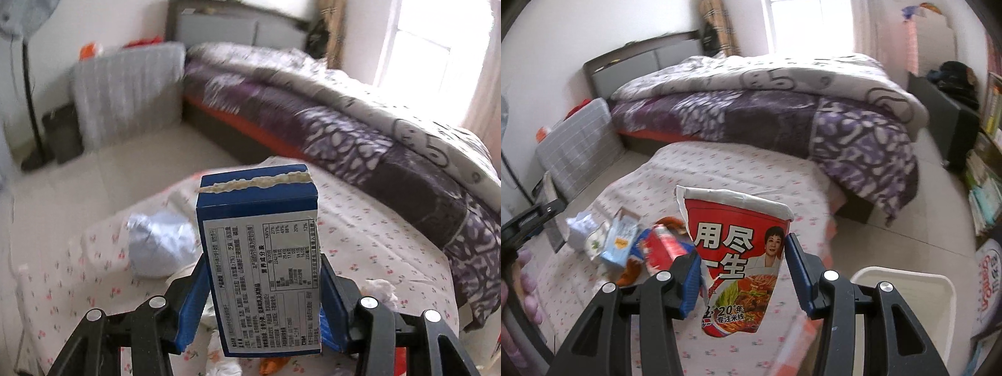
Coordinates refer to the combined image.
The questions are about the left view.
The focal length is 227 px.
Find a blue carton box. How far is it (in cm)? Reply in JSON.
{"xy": [259, 254], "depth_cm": 10.4}
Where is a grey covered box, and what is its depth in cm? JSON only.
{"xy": [130, 92], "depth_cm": 94.2}
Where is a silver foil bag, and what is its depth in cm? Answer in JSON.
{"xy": [158, 242], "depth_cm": 24.2}
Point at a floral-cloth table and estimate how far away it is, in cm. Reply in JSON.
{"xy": [375, 242], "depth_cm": 37.9}
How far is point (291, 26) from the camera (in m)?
1.741
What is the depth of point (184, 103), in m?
1.239
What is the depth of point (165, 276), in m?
0.273
